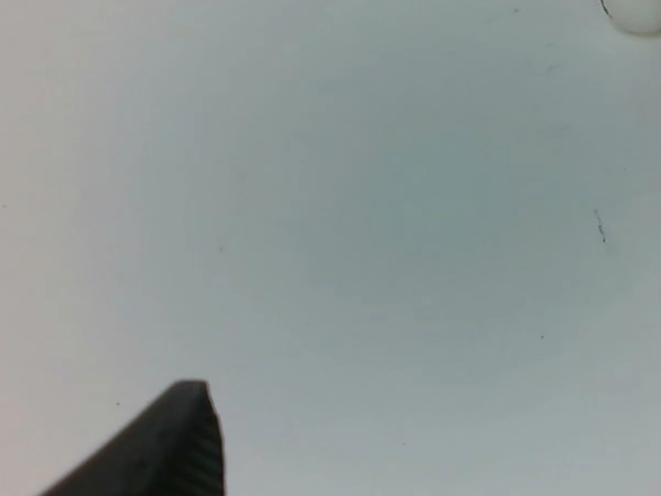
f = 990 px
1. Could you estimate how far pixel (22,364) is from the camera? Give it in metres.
approx. 0.433 metres
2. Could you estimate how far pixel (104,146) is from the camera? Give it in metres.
approx. 0.492 metres
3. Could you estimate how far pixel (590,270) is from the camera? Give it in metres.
approx. 0.390 metres
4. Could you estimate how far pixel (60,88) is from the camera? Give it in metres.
approx. 0.522 metres
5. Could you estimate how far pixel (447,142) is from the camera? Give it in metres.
approx. 0.443 metres
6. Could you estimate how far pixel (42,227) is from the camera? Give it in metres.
approx. 0.473 metres
